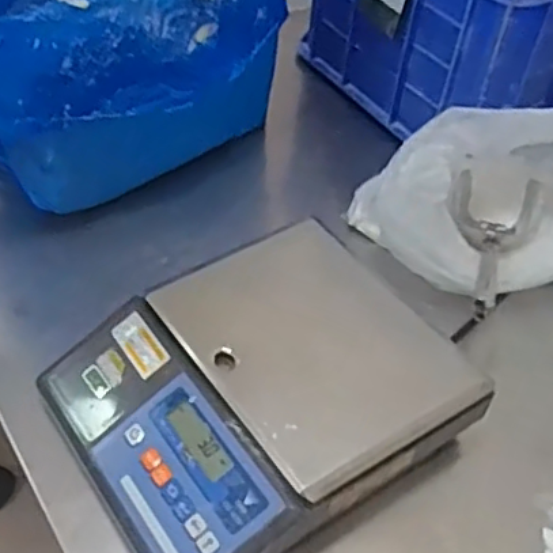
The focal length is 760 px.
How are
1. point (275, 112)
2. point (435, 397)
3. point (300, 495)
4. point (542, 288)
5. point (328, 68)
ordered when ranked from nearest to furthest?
point (300, 495) → point (435, 397) → point (542, 288) → point (328, 68) → point (275, 112)

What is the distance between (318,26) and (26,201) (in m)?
0.477

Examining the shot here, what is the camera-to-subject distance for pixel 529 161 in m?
0.938

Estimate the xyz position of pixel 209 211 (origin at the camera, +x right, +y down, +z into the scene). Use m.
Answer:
(-0.080, -0.078, 0.900)

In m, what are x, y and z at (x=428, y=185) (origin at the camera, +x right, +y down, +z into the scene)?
(0.146, -0.089, 0.765)

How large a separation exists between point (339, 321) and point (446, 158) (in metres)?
0.220

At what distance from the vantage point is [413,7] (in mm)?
890

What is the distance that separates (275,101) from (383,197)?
486mm

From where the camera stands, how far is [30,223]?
2.734 ft

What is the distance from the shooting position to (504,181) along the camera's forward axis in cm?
93.5

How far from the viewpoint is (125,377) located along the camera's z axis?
65.6cm

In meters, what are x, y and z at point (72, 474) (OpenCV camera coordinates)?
(-0.177, 0.172, 0.639)

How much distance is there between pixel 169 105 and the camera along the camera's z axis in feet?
2.685

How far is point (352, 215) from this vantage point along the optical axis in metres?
0.893

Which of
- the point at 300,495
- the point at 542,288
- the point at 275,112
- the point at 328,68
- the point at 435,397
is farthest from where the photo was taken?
the point at 275,112

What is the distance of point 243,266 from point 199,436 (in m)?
0.175

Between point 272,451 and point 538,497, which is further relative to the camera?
point 538,497

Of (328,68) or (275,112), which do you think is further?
(275,112)

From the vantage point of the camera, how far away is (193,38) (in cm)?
79.2

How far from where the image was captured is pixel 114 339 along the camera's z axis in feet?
2.198

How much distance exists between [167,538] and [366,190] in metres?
0.470

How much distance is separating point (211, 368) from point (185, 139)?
348 millimetres

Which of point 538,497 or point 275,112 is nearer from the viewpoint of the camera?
point 538,497
